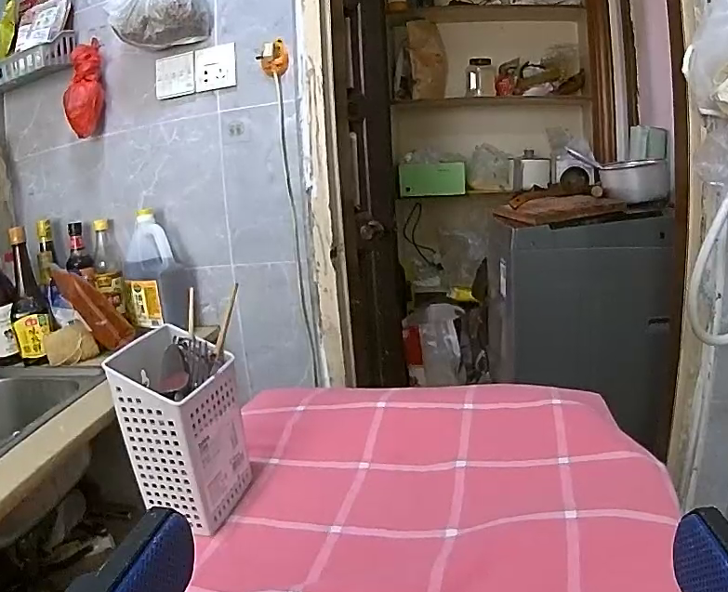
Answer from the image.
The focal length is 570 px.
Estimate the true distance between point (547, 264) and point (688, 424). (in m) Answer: 0.508 metres
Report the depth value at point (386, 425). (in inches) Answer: 24.9 inches
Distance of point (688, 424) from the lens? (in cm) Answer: 99.2 centimetres
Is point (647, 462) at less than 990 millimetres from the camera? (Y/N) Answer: Y
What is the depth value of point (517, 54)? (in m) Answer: 2.130 metres
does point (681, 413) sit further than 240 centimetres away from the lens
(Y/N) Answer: N
